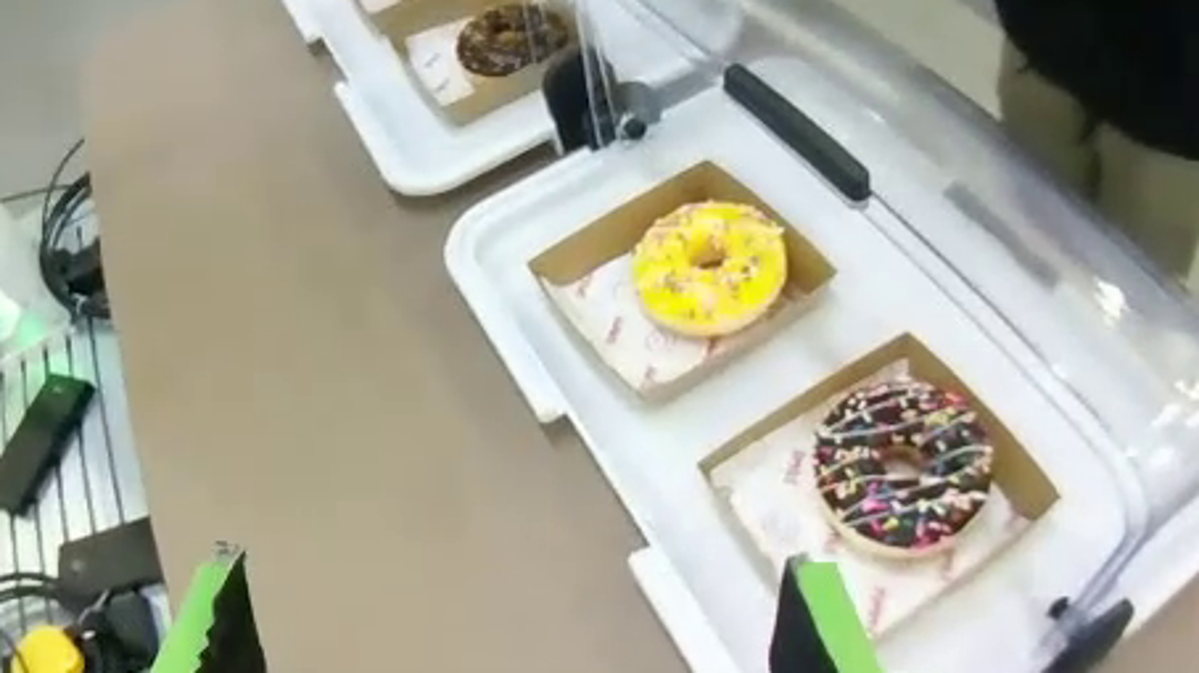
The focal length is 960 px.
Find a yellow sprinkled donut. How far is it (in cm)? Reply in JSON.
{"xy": [714, 259], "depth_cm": 57.7}
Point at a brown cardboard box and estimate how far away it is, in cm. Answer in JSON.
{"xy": [661, 365], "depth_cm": 55.4}
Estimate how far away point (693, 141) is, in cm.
65.5
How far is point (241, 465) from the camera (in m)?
0.60
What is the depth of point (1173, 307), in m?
0.32
